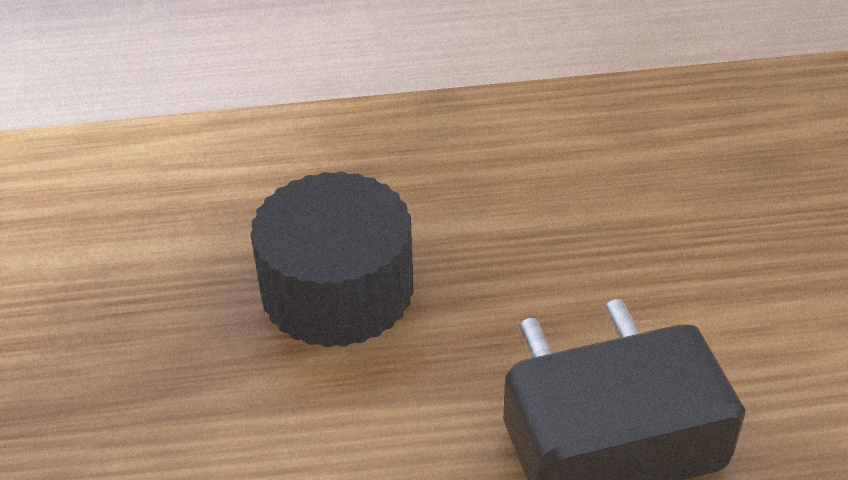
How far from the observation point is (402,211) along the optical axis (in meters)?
0.257

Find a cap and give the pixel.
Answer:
(334,258)

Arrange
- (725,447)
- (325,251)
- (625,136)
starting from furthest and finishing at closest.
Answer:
(625,136) → (325,251) → (725,447)

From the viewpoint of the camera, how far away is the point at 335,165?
0.981 ft

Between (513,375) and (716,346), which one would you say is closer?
(513,375)

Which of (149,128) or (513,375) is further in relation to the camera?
(149,128)

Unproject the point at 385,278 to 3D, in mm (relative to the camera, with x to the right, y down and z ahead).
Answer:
(-8, 8, 249)

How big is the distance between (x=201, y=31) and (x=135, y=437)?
162 mm

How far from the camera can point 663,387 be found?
22.1 cm

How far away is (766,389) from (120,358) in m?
0.137

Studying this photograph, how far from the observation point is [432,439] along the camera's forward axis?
23.9 cm

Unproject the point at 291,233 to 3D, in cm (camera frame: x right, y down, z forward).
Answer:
(-2.8, -0.1, 25.3)

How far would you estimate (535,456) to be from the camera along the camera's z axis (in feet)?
0.710

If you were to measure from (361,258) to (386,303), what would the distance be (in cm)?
1.3

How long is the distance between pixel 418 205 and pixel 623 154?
0.055 meters

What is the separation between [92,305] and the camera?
0.267 metres

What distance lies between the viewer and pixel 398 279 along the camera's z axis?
25.3 centimetres

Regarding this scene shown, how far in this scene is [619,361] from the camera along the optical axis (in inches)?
8.88
